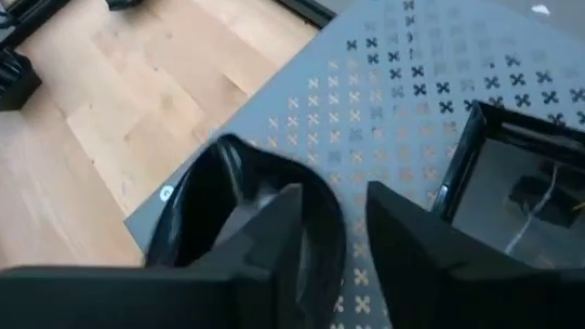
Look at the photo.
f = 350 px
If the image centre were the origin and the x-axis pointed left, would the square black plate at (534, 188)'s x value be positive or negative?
Negative
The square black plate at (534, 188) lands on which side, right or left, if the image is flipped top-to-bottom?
Right
